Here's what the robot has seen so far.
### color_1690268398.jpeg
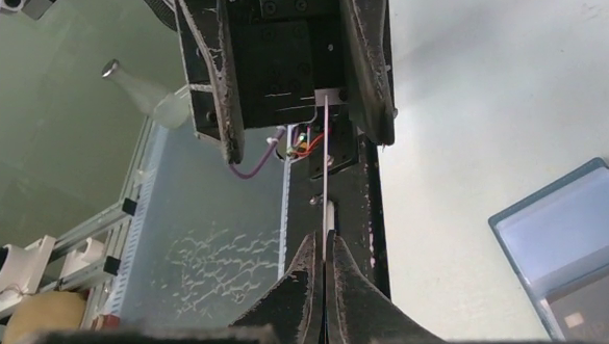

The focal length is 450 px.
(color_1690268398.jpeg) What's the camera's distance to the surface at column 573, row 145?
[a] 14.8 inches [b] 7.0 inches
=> [a] 14.8 inches
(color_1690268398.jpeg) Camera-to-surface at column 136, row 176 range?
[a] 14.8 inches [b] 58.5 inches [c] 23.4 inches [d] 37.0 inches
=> [d] 37.0 inches
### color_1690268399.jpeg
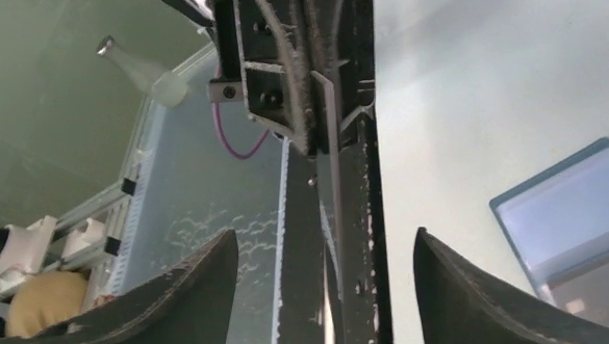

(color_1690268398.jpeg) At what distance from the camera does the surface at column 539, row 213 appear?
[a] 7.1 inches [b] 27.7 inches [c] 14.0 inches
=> [c] 14.0 inches
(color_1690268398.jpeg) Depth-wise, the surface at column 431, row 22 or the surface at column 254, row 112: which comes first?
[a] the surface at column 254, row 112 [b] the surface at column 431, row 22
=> [a] the surface at column 254, row 112
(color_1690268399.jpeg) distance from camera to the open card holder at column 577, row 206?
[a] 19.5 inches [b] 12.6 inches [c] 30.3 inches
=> [b] 12.6 inches
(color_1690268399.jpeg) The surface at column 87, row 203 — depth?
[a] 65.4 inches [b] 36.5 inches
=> [b] 36.5 inches
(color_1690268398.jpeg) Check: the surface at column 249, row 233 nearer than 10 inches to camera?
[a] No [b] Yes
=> [a] No
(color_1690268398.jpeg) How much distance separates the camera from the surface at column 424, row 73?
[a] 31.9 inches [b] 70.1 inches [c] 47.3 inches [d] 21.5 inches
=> [d] 21.5 inches
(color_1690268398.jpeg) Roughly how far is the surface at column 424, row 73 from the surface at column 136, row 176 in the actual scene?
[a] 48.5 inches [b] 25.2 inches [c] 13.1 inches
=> [b] 25.2 inches
